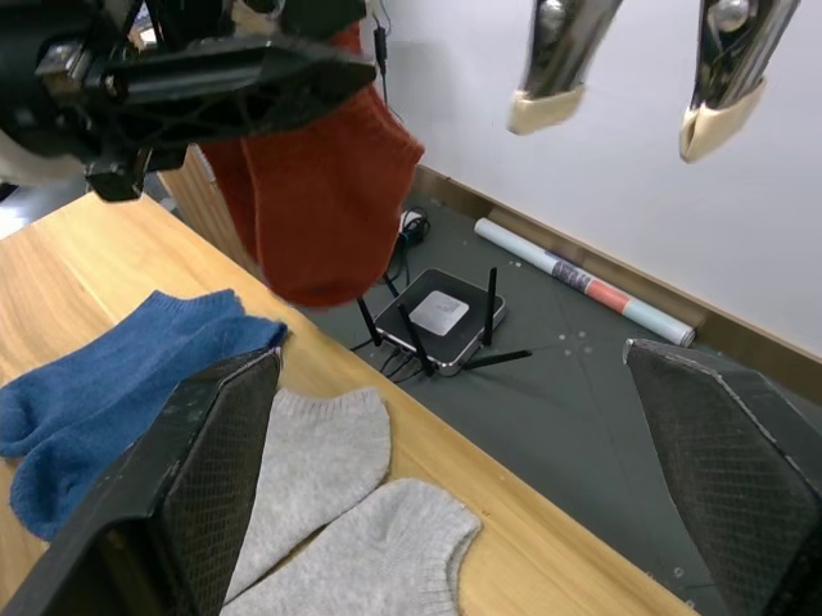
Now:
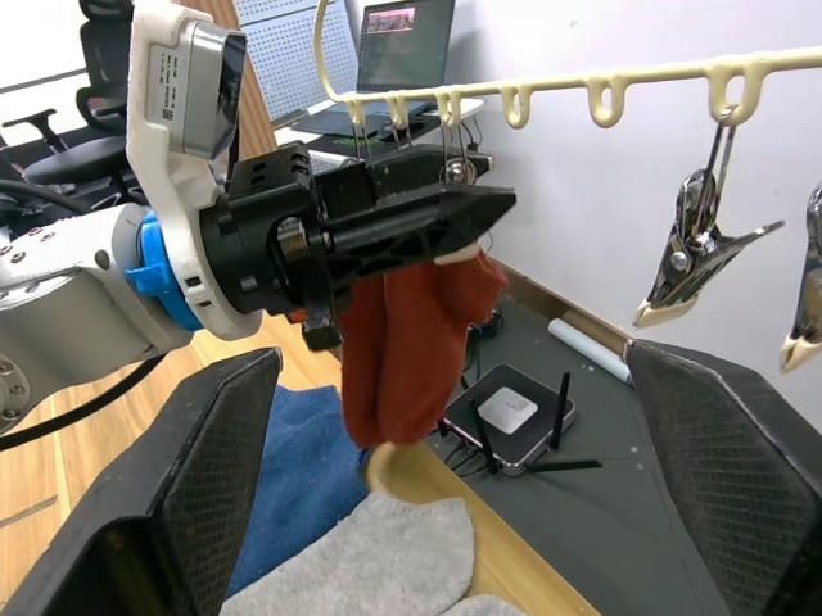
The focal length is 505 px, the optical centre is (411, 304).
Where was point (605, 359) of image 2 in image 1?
[531, 254]
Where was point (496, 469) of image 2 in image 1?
[432, 370]
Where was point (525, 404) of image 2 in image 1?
[456, 305]
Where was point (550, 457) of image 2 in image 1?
[483, 353]
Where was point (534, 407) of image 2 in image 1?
[465, 307]
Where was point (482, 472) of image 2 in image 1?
[418, 376]
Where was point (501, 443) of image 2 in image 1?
[435, 345]
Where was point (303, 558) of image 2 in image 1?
hidden
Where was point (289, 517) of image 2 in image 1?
hidden
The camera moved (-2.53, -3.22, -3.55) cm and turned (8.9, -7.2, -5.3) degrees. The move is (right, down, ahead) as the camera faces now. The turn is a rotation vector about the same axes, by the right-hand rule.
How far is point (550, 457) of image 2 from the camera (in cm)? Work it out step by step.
In image 1: (483, 353)
Lens distortion: small
With the camera's turn undone = (483, 353) rotated by (-8.9, 7.2, 5.3) degrees = (544, 446)
Disparity in y = 446 - 457 = -11 px
Pixels from centre = 446 - 304 = 142 px
Depth = (focal length · move down - pixels from centre · move ahead) / disparity = (505 · (-3.22) - 142 · (-3.55)) / (-11) = (-1626.1 - (-504.1)) / (-11) = -1122 / (-11) = 102.0 cm
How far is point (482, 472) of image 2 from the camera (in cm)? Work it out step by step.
In image 1: (418, 376)
Lens distortion: small
With the camera's turn undone = (418, 376) rotated by (-8.9, 7.2, 5.3) degrees = (473, 463)
Disparity in x = 473 - 482 = -9 px, too small to triangulate
Depth by eye ≈ 102.4 cm
